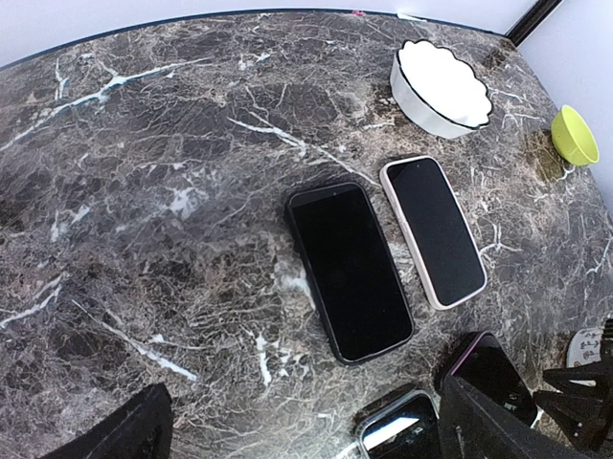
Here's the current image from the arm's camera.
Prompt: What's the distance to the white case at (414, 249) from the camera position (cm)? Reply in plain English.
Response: The white case at (414, 249) appears at a camera distance of 28.8 centimetres.

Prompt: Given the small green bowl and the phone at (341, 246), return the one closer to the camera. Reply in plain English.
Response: For the small green bowl versus the phone at (341, 246), closer to the camera is the phone.

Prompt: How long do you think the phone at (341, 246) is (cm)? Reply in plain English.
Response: Tip to tip, the phone at (341, 246) measures about 14.9 centimetres.

